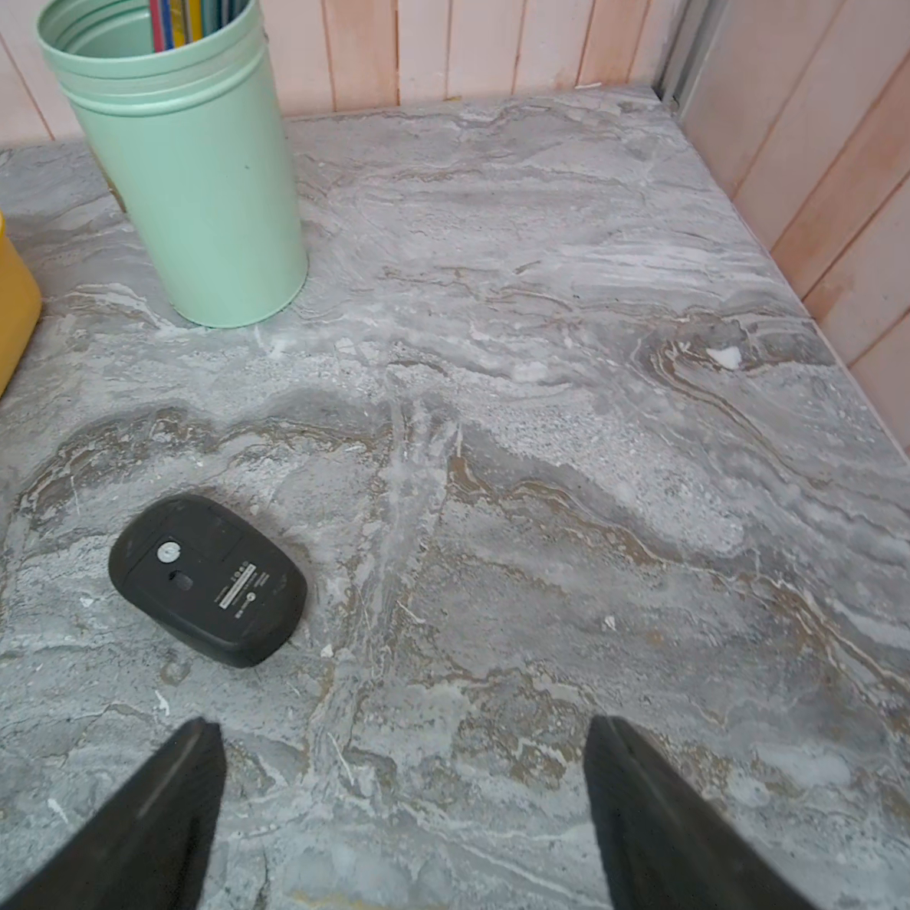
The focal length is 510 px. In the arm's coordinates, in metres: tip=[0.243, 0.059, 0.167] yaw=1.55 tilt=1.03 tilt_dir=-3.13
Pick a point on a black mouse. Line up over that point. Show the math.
Black mouse: pixel (195, 565)
Where the gripper would land: (427, 778)
Offset right in the image ≈ -0.114 m
Offset up in the image ≈ 0.083 m
Image right, in the arm's axes = (cos(yaw), sin(yaw)) = (cos(1.55), sin(1.55)) = (0.021, 1.000)
Image up, in the arm's axes = (-sin(yaw), cos(yaw)) = (-1.000, 0.021)
Move = offset right × image right + offset up × image up = -0.114 × (0.021, 1.000) + 0.083 × (-1.000, 0.021) = (-0.085, -0.112) m
Goal = tip + move = (0.243, 0.059) + (-0.085, -0.112) = (0.158, -0.053) m
Distance to move = √((-0.085)² + (-0.112)²) = 0.141 m
Lined up before the move (within 0.02 m)? 0.141 ≥ 0.02, so no
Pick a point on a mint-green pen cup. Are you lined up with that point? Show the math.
Mint-green pen cup: pixel (180, 111)
Where the gripper would land: (427, 778)
Offset right in the image ≈ -0.118 m
Offset up in the image ≈ 0.262 m
Image right, in the arm's axes = (cos(yaw), sin(yaw)) = (cos(1.55), sin(1.55)) = (0.021, 1.000)
Image up, in the arm's axes = (-sin(yaw), cos(yaw)) = (-1.000, 0.021)
Move = offset right × image right + offset up × image up = -0.118 × (0.021, 1.000) + 0.262 × (-1.000, 0.021) = (-0.264, -0.112) m
Goal = tip + move = (0.243, 0.059) + (-0.264, -0.112) = (-0.021, -0.053) m
Distance to move = √((-0.264)² + (-0.112)²) = 0.287 m
Lined up (within 0.02 m)? 0.287 ≥ 0.02, so no
